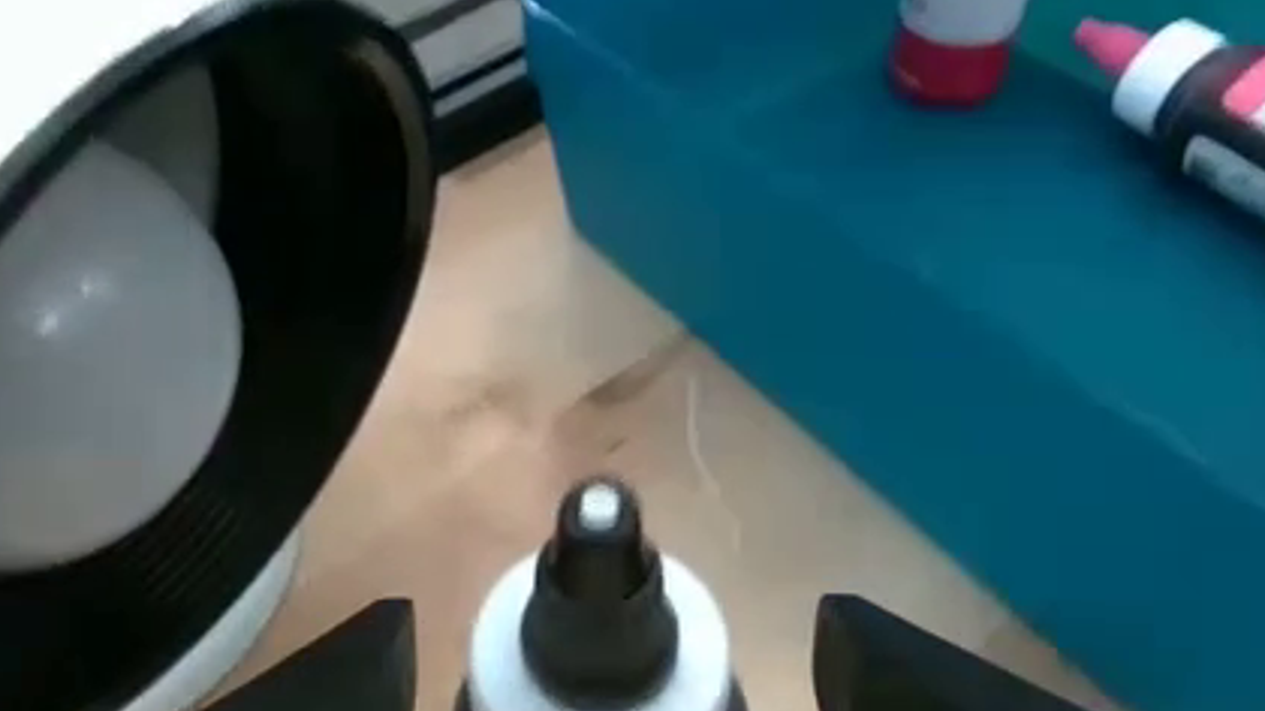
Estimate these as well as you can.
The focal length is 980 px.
| the black cap distance to camera (centimetres) | 8.0 |
| the black cap breadth (centimetres) | 1.1 |
